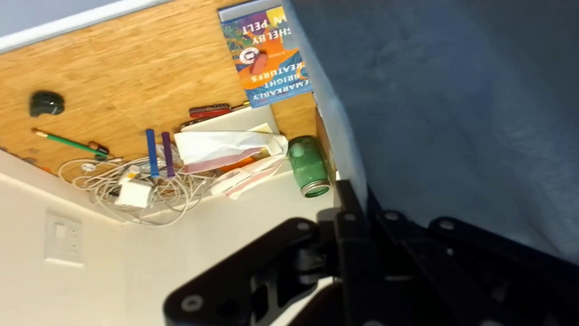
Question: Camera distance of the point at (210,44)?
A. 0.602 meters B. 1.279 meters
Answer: A

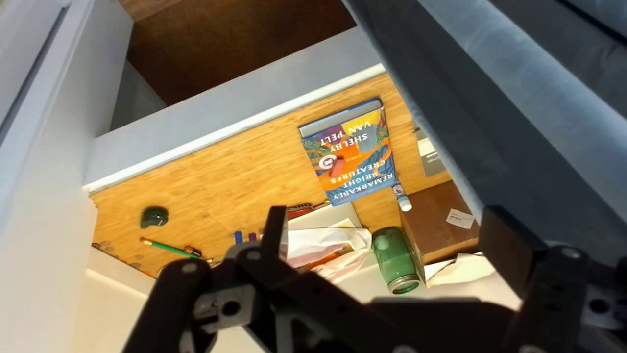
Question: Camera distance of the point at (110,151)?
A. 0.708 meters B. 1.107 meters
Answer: A

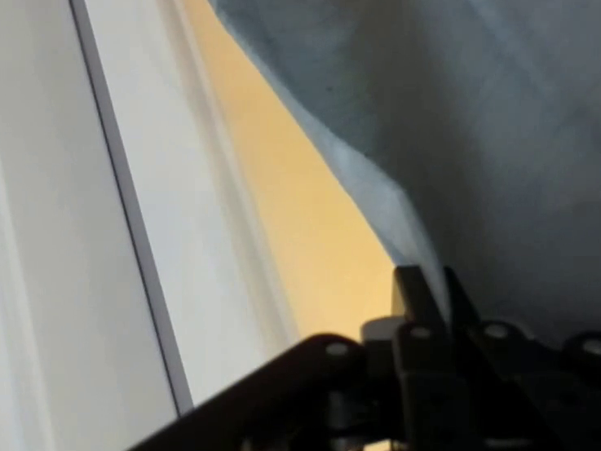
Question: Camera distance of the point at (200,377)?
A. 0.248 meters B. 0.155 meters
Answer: A

